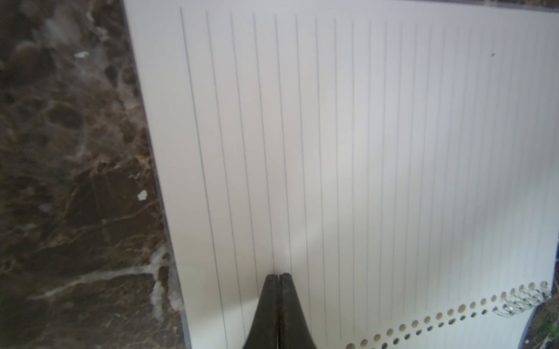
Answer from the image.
Should the TCP slide left or right to align with the white notebook? right
Give me the range from the camera to the white notebook. [cm] 9.3 cm
In the gripper frame, how far must I translate up or down so I'm aligned with the white notebook? [cm] up: 6.5 cm
